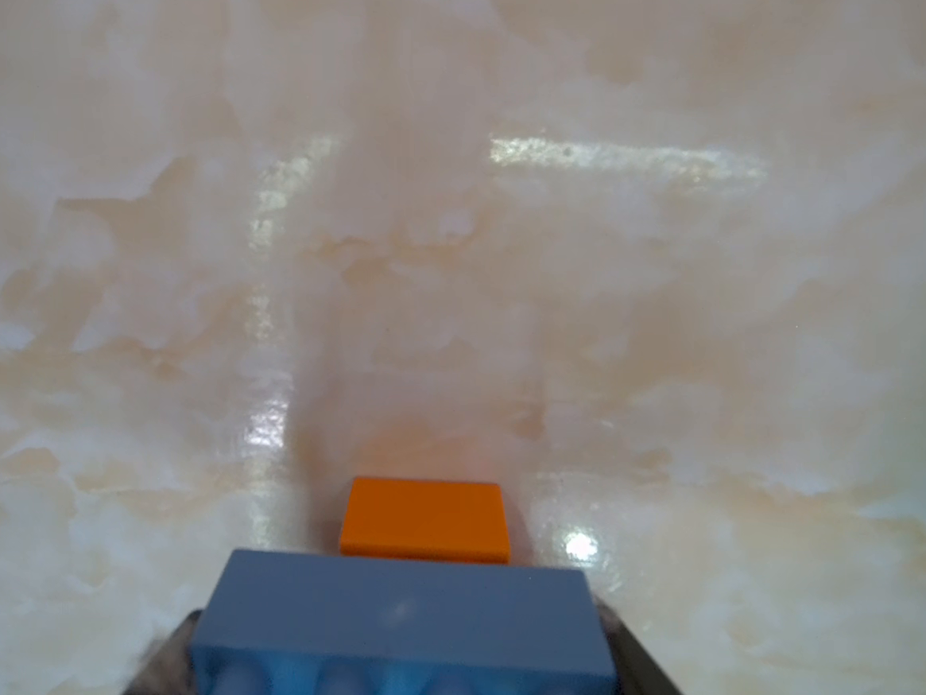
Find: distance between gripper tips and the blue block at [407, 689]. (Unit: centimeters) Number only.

2.2

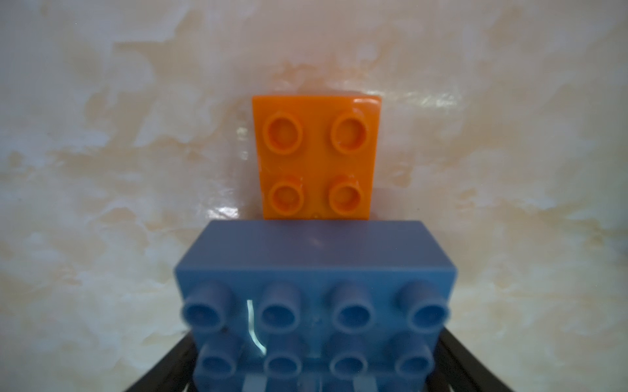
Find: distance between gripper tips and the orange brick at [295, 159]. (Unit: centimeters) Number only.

6.7

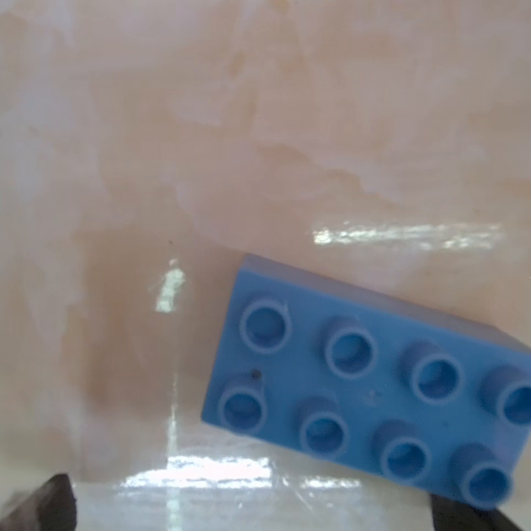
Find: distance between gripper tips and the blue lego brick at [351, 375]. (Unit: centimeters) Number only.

4.9

